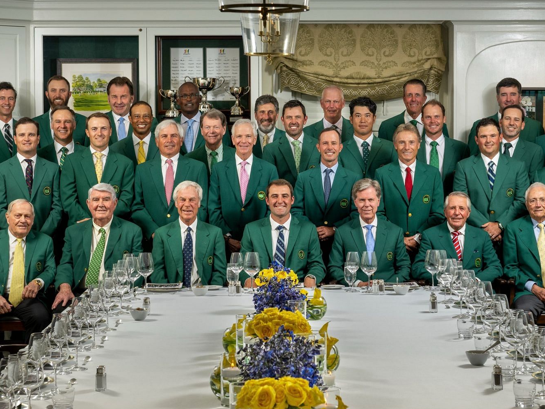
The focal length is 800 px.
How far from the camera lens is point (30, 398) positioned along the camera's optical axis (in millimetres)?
2544

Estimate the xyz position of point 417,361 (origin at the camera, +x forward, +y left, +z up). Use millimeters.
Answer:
(2985, -539, -583)

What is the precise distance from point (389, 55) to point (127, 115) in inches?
104

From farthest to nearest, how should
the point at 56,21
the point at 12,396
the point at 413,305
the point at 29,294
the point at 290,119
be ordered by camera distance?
the point at 56,21 > the point at 290,119 > the point at 29,294 > the point at 413,305 > the point at 12,396

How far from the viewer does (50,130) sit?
671cm

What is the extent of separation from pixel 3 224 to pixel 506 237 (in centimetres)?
343

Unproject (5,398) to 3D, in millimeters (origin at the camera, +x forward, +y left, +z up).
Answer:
(2379, 780, -568)

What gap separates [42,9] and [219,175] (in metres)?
2.57

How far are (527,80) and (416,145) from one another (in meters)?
2.22

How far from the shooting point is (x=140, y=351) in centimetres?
318

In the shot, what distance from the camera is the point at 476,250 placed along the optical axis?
16.8 feet

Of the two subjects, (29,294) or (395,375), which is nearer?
(395,375)

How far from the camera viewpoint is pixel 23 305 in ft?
16.3

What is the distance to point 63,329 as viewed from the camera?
3079 millimetres

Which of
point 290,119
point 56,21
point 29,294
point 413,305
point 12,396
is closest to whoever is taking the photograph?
point 12,396

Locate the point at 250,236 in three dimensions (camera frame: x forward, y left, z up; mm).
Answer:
(5089, 137, -205)

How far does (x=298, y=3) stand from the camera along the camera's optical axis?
2.79 metres

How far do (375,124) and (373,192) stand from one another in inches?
113

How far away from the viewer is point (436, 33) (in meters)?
7.66

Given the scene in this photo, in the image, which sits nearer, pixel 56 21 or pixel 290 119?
pixel 290 119

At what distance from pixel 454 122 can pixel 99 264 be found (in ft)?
12.1

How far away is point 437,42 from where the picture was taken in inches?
301

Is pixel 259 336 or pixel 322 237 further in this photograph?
pixel 322 237
